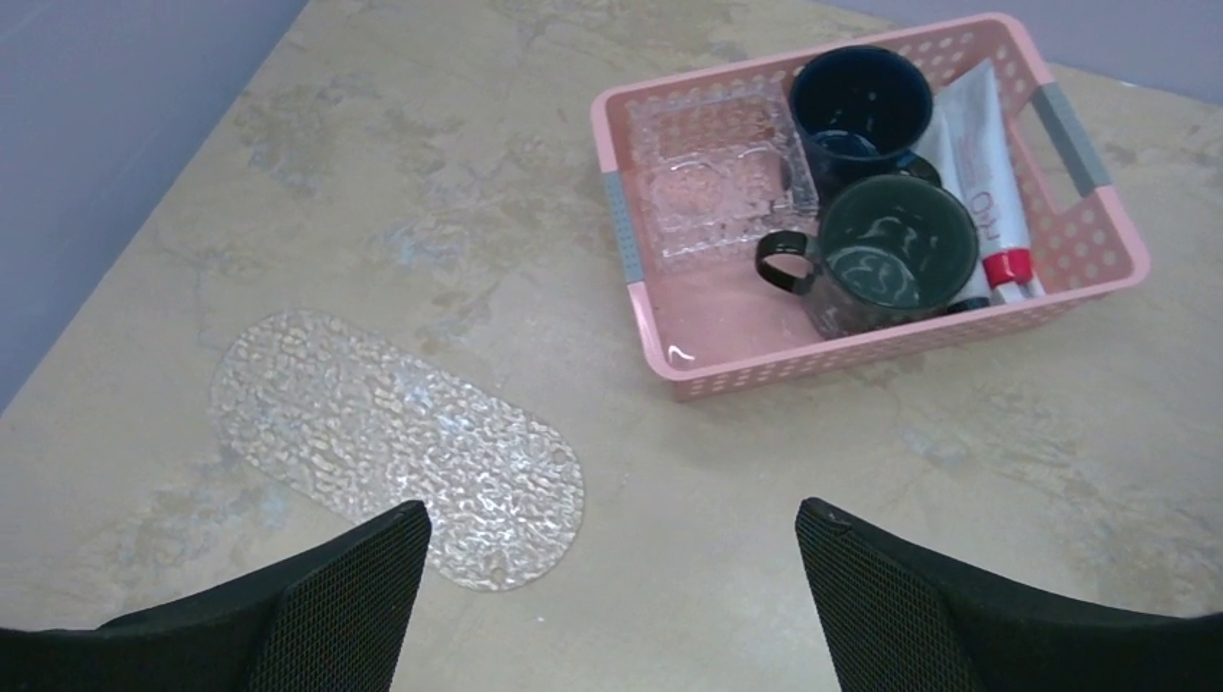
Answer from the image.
Quick check: width of the dark mug located at (x=889, y=253)?
=> around 8.8 centimeters
how far away is the dark mug located at (x=889, y=253) from the camera in this shot
=> around 42.7 centimeters
How far does the dark mug located at (x=889, y=253) extend at its longest?
=> around 12.5 centimeters
the depth at the grey grip strip located at (x=1089, y=173)?
=> around 37.5 centimeters
